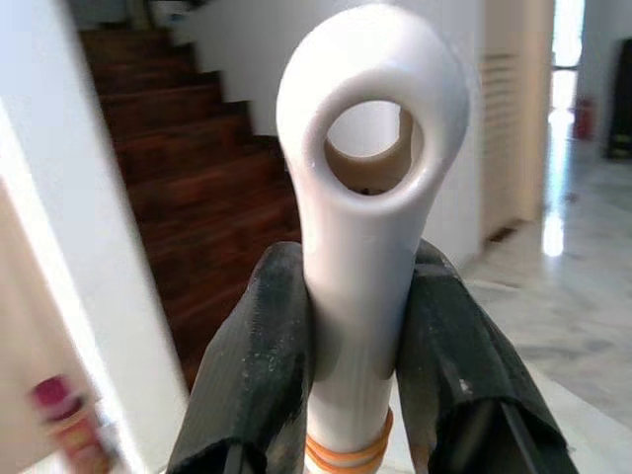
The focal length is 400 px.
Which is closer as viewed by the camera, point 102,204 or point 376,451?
point 376,451

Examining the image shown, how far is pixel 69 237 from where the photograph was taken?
866mm

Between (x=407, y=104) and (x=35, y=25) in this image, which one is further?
(x=35, y=25)

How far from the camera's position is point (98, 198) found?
0.894m

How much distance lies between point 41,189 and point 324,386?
95.9 cm

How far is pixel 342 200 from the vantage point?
6.1 cm

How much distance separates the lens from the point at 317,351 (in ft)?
0.262

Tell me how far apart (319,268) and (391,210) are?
1.6cm

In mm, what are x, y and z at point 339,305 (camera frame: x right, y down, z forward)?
(3, 13, 71)

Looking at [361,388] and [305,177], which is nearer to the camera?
[305,177]

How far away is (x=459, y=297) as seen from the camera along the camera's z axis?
0.070 m

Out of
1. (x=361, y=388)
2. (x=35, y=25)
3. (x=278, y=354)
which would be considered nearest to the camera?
(x=278, y=354)

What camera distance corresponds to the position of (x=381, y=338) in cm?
7.6

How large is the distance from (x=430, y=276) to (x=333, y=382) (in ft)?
0.101

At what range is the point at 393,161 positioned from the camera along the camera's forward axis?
0.075m

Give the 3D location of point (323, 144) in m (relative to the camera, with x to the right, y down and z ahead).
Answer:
(0.001, -0.014, 0.063)

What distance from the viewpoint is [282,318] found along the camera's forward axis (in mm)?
63

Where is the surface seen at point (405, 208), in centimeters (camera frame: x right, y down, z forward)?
(1.3, -0.4, 6.3)

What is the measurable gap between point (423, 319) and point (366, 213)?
2.1 centimetres

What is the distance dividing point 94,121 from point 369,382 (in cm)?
97.8

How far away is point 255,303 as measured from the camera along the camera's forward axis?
6.5cm

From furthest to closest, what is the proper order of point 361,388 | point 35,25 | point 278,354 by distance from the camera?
1. point 35,25
2. point 361,388
3. point 278,354

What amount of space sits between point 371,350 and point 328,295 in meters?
0.016
